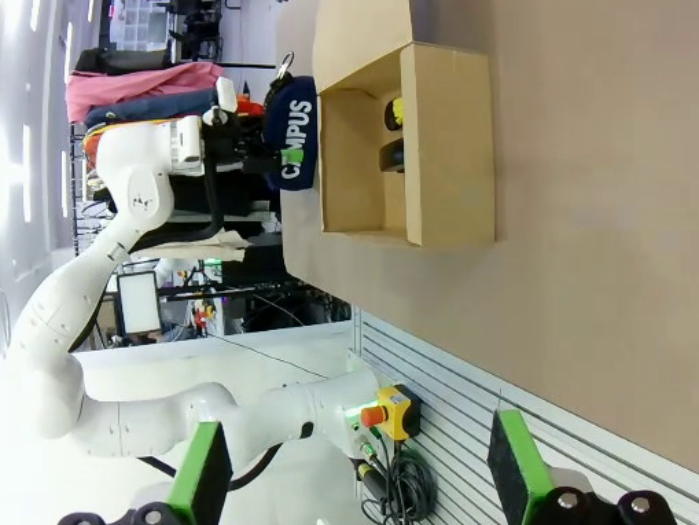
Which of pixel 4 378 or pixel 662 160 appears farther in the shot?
pixel 4 378

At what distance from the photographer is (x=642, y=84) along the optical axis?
0.287 meters

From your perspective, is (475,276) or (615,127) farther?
(475,276)

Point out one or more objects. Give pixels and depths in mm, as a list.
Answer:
- box (447, 149): 422 mm

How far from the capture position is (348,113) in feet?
2.063

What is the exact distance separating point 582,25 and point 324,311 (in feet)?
11.051

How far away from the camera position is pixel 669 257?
284 mm

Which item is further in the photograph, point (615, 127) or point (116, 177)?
point (116, 177)

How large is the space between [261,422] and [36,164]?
587.3 centimetres

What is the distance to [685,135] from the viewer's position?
261 millimetres

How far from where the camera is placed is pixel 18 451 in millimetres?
1623

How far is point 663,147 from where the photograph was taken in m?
0.279

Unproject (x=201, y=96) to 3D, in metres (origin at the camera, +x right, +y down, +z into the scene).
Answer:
(-0.617, -0.694, 1.935)

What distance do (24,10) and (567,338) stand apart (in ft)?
19.498

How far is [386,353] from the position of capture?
98.2cm

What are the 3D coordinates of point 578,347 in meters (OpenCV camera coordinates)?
(0.185, 0.067, 0.367)

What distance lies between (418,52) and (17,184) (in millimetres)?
5331

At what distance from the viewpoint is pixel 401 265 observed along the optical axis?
63.4 centimetres
